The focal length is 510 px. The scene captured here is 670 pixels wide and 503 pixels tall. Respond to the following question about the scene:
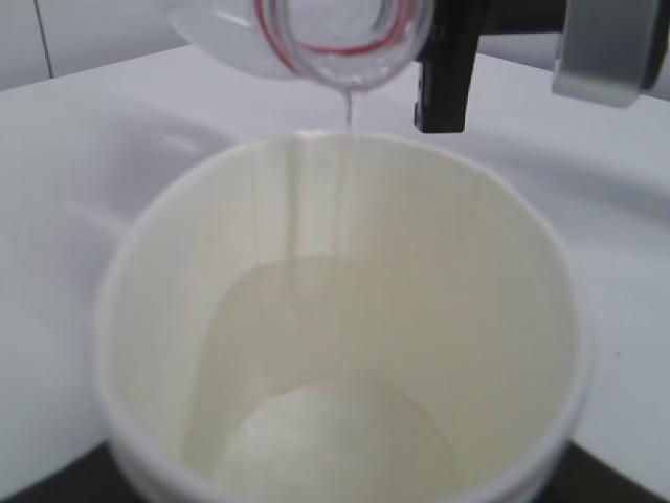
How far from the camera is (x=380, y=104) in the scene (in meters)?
0.429

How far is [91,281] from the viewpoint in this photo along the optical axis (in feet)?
0.709

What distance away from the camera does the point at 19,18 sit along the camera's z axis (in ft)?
1.240

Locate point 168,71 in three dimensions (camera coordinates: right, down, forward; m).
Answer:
(-0.141, -0.137, 0.437)

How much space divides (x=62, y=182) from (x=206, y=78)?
19.2 cm

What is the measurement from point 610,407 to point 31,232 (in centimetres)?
25.3

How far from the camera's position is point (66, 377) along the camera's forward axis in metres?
0.176

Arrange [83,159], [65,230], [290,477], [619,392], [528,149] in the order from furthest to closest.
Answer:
1. [528,149]
2. [83,159]
3. [65,230]
4. [619,392]
5. [290,477]

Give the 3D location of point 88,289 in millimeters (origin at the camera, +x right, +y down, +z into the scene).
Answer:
(-101, 23, 212)

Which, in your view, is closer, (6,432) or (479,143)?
(6,432)

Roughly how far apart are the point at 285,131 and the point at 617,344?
240mm

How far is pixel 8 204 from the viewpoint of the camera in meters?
0.256

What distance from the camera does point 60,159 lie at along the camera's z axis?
29.7cm

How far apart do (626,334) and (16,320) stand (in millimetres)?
245

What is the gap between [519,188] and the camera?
1.070ft

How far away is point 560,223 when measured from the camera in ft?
0.966

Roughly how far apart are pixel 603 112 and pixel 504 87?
3.62 inches

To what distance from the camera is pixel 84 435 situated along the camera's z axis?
15.9 centimetres

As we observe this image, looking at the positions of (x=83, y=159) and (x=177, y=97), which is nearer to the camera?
(x=83, y=159)

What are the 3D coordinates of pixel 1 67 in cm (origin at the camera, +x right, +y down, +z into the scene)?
(-24.4, -12.2, 38.0)

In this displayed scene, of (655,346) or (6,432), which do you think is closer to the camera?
(6,432)

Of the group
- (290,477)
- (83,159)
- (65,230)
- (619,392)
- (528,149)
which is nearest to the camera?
(290,477)

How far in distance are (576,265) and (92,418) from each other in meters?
0.223
